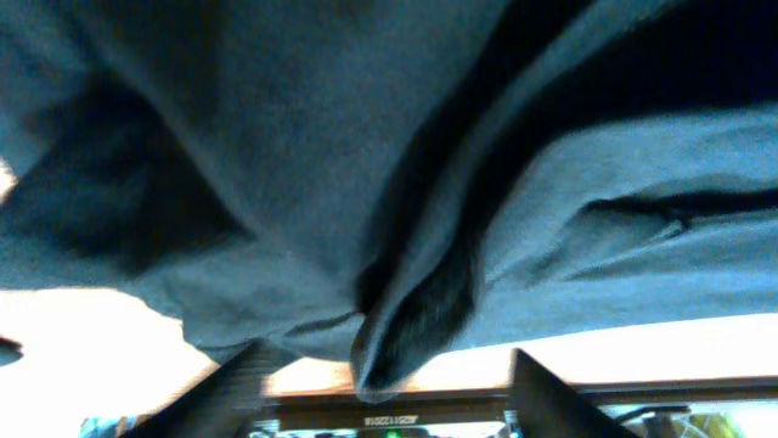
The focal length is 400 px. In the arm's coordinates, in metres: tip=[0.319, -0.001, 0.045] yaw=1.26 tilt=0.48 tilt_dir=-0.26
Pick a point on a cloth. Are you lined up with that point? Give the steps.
Cloth: at (382, 183)
Spot straight below the gripper: (385, 247)
Offset right in the picture ≈ -0.001 m
Offset up in the picture ≈ 0.023 m
Picture right, in the arm's axes = (cos(yaw), sin(yaw)) = (cos(1.26), sin(1.26)) = (0.306, 0.952)
Picture up, in the arm's axes = (-sin(yaw), cos(yaw)) = (-0.952, 0.306)
Move = offset right × picture right + offset up × picture up = -0.001 × (0.306, 0.952) + 0.023 × (-0.952, 0.306) = (-0.022, 0.006) m
Goal = tip + move = (0.319, -0.001) + (-0.022, 0.006) = (0.297, 0.005) m
Length of the move = √((-0.022)² + 0.006²) = 0.023 m
Lined up (within 0.02 m)? 0.023 ≥ 0.02, so no
